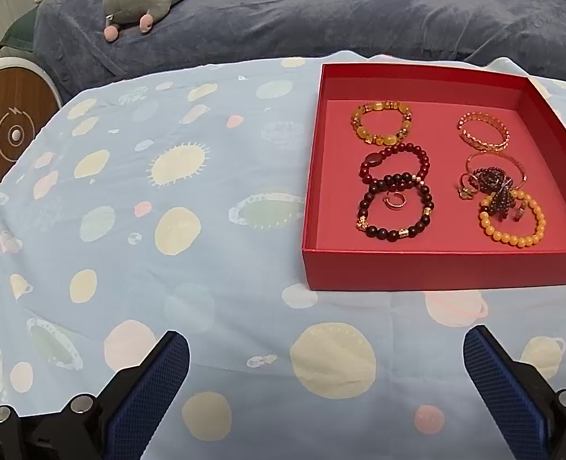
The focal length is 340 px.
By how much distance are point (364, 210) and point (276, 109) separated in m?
0.18

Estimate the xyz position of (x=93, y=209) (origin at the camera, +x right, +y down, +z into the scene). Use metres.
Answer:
(-0.202, -0.022, 0.320)

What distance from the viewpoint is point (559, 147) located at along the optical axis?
0.24 meters

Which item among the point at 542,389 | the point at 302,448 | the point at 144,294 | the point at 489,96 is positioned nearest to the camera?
the point at 542,389

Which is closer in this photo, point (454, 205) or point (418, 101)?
point (454, 205)

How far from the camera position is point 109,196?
0.33 metres

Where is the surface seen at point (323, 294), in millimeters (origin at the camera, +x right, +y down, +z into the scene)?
(27, 44, 227)

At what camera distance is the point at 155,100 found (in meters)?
0.43

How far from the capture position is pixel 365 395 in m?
0.18

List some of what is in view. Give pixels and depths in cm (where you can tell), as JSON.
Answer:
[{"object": "shallow square red cardboard tray", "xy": [456, 268], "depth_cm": 18.6}, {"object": "amber bead bracelet", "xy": [381, 123]}, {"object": "gold chain bangle", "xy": [483, 131]}, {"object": "pale blue cloth", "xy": [213, 270], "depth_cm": 25.1}]

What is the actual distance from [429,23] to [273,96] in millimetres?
602

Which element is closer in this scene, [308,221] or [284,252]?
[308,221]

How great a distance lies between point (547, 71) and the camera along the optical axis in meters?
0.65

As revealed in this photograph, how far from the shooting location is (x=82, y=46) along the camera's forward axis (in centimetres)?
85.5

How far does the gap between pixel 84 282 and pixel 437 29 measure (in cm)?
89.4

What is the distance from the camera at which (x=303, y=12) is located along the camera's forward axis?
75.1cm

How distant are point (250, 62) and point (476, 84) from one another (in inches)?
12.44

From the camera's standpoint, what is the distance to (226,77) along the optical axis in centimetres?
43.9
